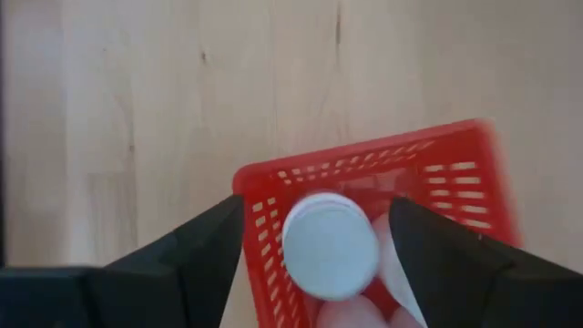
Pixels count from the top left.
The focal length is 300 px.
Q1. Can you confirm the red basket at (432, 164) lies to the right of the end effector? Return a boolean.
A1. true

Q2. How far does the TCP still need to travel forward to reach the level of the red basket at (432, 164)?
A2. 53 millimetres more.

